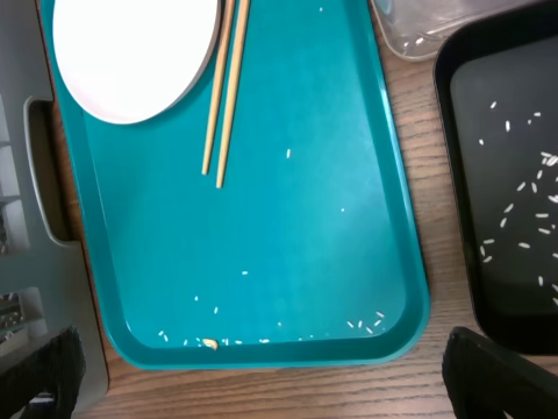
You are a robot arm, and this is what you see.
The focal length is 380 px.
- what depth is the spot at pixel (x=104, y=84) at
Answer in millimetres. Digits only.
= 354
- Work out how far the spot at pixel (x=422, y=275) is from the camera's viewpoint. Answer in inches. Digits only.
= 9.9
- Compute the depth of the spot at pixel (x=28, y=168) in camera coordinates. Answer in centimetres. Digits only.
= 35.4
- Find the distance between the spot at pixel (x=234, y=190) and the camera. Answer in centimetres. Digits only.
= 31.4
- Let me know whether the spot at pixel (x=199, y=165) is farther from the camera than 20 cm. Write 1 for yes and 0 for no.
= 1
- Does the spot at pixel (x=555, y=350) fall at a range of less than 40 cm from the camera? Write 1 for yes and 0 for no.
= 1
